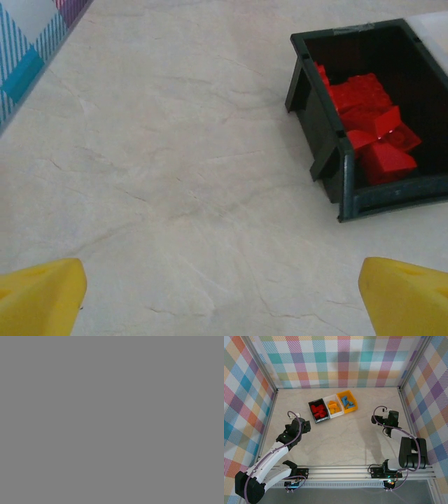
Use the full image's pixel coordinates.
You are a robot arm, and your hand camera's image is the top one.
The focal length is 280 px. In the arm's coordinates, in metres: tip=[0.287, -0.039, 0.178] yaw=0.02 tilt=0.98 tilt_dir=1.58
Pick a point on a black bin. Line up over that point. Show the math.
Black bin: at (346, 182)
Spot straight below the gripper: (221, 305)
Offset right in the image ≈ 0.102 m
Offset up in the image ≈ 0.083 m
Image right, in the arm's axes = (cos(yaw), sin(yaw)) = (cos(0.02), sin(0.02)) = (1.000, 0.020)
Image up, in the arm's axes = (-sin(yaw), cos(yaw)) = (-0.020, 1.000)
Move = offset right * image right + offset up * image up = 0.102 * (1.000, 0.020) + 0.083 * (-0.020, 1.000) = (0.100, 0.085) m
New position = tip + move = (0.287, -0.039) + (0.100, 0.085) = (0.387, 0.046) m
Length of the move = sqrt(0.100^2 + 0.085^2) = 0.131 m
Lined up before moving (within 0.02 m)? 0.131 >= 0.02, so no
